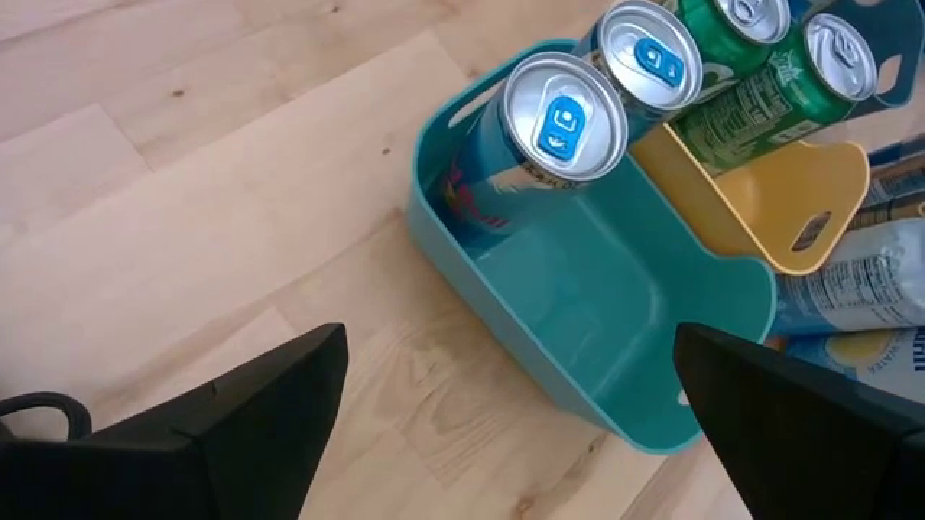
### Does the green can @ (737,28) have to be shifted right or left in the frame to come in line with the gripper?
left

### right or left: the blue-tabbed soda can @ (544,145) position relative to gripper in the photo?
right

### Image question: is the green can @ (737,28) up or down from the blue-tabbed soda can @ (544,145)?
up

